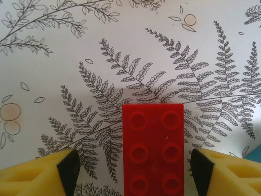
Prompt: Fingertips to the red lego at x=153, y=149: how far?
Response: 19 mm

